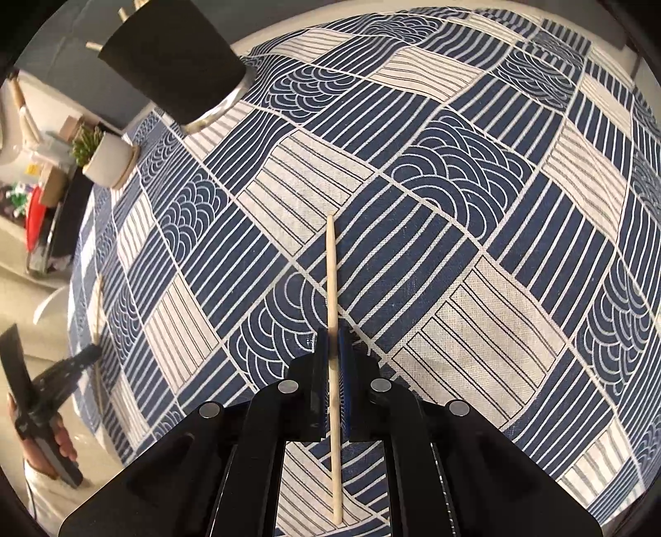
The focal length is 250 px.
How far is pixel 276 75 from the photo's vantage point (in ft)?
0.65

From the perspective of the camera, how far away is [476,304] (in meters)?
0.11

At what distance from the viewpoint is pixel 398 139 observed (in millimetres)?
143

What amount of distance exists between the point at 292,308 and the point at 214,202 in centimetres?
11.3

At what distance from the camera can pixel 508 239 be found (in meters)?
0.11

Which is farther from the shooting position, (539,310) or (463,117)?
(463,117)

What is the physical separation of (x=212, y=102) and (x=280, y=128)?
10.8 centimetres

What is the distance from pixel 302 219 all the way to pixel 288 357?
0.08 meters

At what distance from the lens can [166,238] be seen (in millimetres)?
199

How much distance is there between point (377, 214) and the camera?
13.9 centimetres

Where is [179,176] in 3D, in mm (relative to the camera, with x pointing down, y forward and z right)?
(-102, 214, -155)

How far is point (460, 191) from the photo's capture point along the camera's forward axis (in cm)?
12.5

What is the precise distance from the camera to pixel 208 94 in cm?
19.0

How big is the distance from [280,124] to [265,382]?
19.2 centimetres

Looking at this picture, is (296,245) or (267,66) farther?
(267,66)

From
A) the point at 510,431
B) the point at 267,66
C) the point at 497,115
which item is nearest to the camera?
the point at 510,431

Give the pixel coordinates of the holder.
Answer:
[173,57]

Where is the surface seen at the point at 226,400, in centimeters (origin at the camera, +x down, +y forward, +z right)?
(8.4, 14.8, -7.0)
